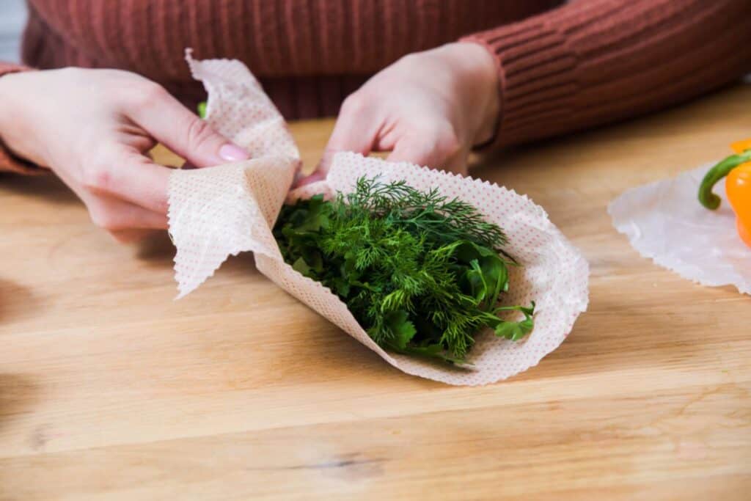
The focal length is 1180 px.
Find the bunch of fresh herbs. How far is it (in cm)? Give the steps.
Pixel: (405, 265)
Endpoints: (283, 209), (531, 323)
Apparent size = √((531 - 283)² + (323 - 209)²) = 273 px
Real size ≈ 14.5 cm
Depth = focal length · real size / apparent size = 1180 · 14.5 / 273 = 62.7 cm
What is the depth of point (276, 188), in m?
0.674
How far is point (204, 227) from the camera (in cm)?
60.6
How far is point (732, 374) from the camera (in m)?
0.607
